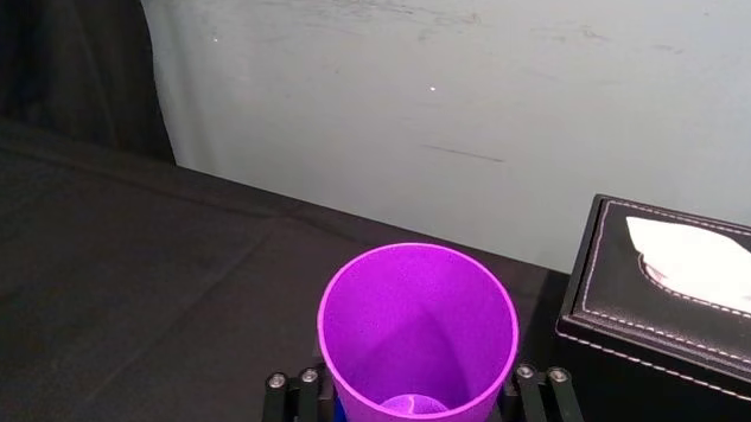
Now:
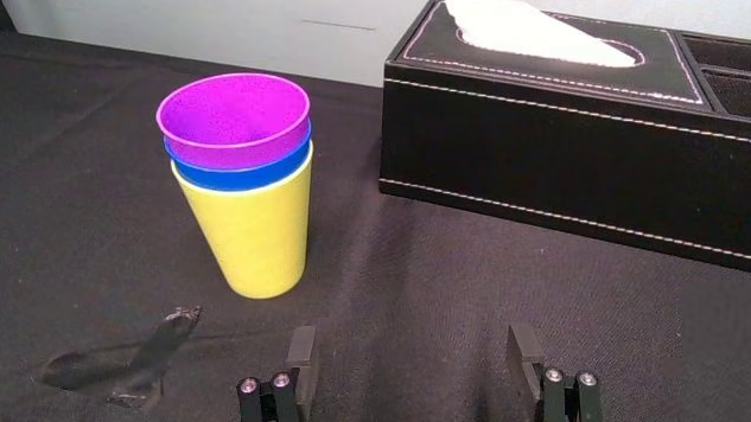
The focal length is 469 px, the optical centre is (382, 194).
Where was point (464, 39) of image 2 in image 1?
[649, 275]
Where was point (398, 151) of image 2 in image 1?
hidden
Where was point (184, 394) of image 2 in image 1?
out of view
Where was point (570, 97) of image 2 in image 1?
out of view
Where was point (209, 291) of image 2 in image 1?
out of view
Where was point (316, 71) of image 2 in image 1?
[436, 194]
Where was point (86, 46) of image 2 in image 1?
[228, 184]
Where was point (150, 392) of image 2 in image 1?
out of view
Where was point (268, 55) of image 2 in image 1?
[390, 174]
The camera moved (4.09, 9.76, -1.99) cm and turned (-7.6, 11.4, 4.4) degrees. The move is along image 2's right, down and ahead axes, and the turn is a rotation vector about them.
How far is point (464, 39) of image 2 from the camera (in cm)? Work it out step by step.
Match in image 1: (649, 275)
Lens distortion: small
Corrected for the turn = (649, 275) rotated by (7.6, -11.4, -4.4) degrees = (537, 192)
Parallax in y = 192 - 39 = 153 px
Pixels from centre = 192 - 194 = -2 px
Depth = (focal length * move down - pixels from centre * move ahead) / parallax = (469 * 9.76 - (-2) * (-1.99)) / 153 = (4577.44 - 3.98) / 153 = 4573.46 / 153 = 29.9 cm
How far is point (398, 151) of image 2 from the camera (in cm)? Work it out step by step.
Match in image 1: hidden, so can't triangulate
Depth by eye ~ 29.7 cm
